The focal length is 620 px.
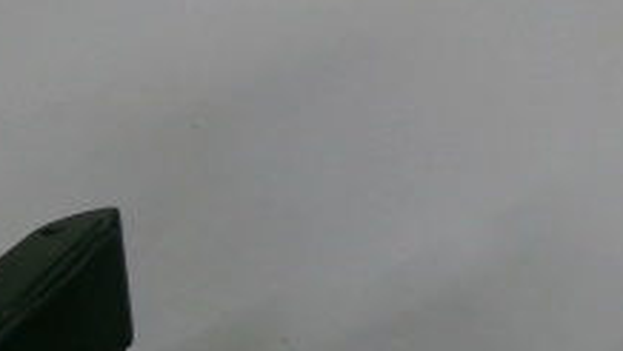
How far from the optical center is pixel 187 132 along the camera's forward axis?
0.504ft

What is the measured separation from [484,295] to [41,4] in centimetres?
14.3

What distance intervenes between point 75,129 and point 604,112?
0.132 metres

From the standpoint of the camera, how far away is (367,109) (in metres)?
0.157

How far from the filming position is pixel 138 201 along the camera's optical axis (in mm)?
144

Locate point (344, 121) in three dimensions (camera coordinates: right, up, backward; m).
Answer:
(0.008, 0.013, -0.155)

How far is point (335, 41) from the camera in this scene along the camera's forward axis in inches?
6.67

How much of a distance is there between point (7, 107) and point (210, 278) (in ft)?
0.236

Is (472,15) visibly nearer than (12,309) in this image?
No

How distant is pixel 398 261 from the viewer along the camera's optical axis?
13.4cm

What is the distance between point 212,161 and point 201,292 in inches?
1.31

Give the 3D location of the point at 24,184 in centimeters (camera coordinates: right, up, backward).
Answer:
(-6.7, -0.2, -14.6)

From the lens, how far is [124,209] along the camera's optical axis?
0.142m

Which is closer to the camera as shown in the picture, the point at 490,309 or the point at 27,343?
the point at 27,343

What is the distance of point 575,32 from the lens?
17.1 centimetres

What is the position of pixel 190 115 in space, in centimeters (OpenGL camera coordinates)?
(-3.0, 1.5, -15.6)

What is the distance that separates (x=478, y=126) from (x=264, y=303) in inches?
2.71

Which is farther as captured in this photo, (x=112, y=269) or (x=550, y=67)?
(x=550, y=67)

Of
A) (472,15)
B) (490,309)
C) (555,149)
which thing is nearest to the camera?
(490,309)

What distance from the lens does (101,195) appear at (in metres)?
0.144

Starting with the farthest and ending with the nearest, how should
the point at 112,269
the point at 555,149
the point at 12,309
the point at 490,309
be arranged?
the point at 555,149
the point at 490,309
the point at 112,269
the point at 12,309

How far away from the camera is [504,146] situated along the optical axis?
15.0 cm
